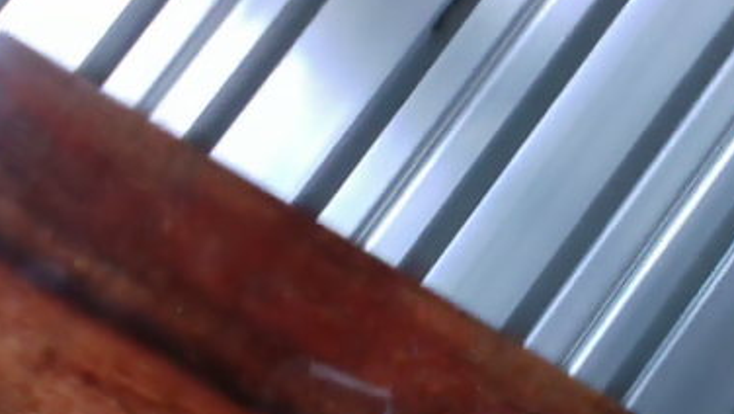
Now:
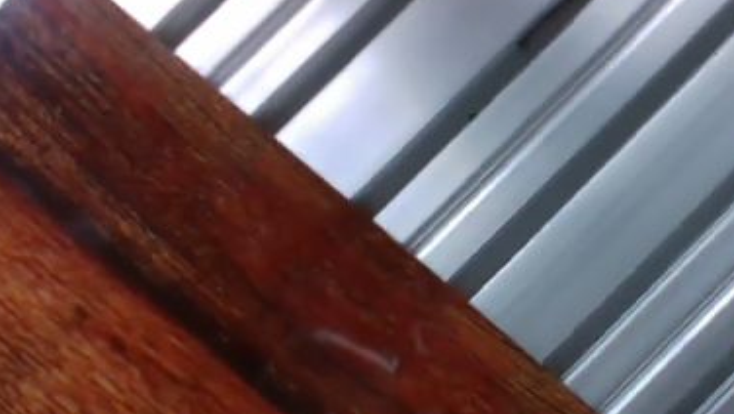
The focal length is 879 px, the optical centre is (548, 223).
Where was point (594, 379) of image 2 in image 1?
[555, 333]
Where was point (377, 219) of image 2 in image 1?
[322, 218]
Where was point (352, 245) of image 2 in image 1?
[300, 246]
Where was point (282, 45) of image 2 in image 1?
[204, 66]
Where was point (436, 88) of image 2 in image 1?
[364, 77]
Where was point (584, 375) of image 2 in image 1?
[545, 331]
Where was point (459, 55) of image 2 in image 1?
[376, 49]
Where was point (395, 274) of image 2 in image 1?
[346, 268]
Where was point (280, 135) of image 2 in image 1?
[216, 150]
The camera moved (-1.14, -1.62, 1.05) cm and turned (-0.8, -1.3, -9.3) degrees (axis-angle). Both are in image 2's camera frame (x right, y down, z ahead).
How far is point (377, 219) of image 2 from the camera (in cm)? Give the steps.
In image 1: (322, 218)
Lens distortion: small
With the camera's turn undone = (322, 218) rotated by (0.8, 1.3, 9.3) degrees = (348, 171)
Disparity in y = 171 - 219 = -48 px
Pixels from centre = 171 - 223 = -52 px
Depth = (focal length * move down - pixels from centre * move ahead) / disparity = (879 * (-1.62) - (-52) * 1.05) / (-48) = (-1423.98 - (-54.6)) / (-48) = -1369.38 / (-48) = 28.5 cm
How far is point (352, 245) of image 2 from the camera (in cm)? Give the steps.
In image 1: (300, 246)
Lens distortion: small
With the camera's turn undone = (300, 246) rotated by (0.8, 1.3, 9.3) degrees = (322, 195)
Disparity in y = 195 - 245 = -50 px
Pixels from centre = 195 - 223 = -28 px
Depth = (focal length * move down - pixels from centre * move ahead) / disparity = (879 * (-1.62) - (-28) * 1.05) / (-50) = (-1423.98 - (-29.4)) / (-50) = -1394.58 / (-50) = 27.9 cm
